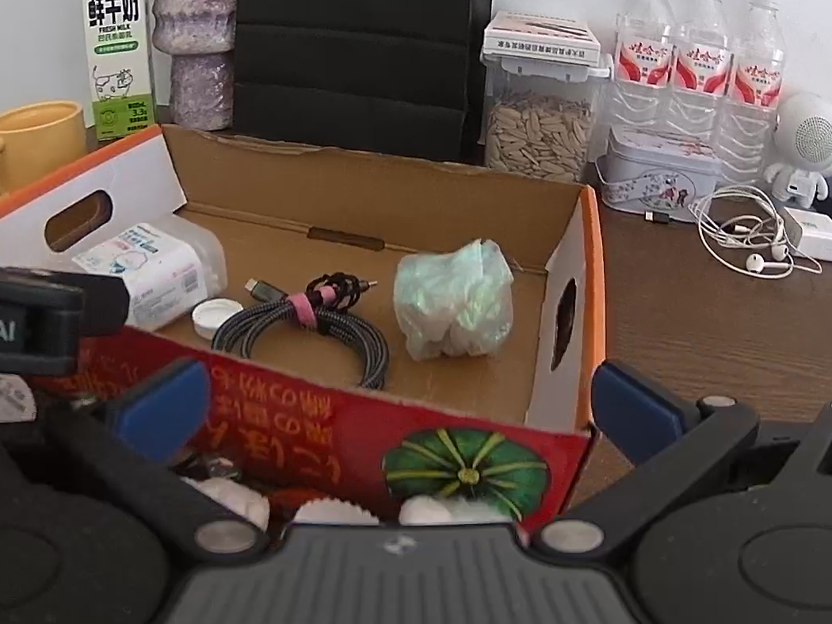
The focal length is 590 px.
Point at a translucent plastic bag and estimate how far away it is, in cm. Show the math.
Pixel: (451, 301)
Edge pixels: (393, 304), (511, 295)
Span in the image = sqrt((511 - 393)^2 + (304 - 295)^2) = 118 px
Actual span ≈ 5.9 cm
Distance from the camera = focal length * actual span / span in the image = 590 * 5.9 / 118 = 29.5 cm
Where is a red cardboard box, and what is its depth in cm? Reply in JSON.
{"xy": [500, 430], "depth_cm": 17.8}
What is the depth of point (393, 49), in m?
0.545
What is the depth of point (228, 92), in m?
0.648
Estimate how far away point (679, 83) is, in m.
0.531
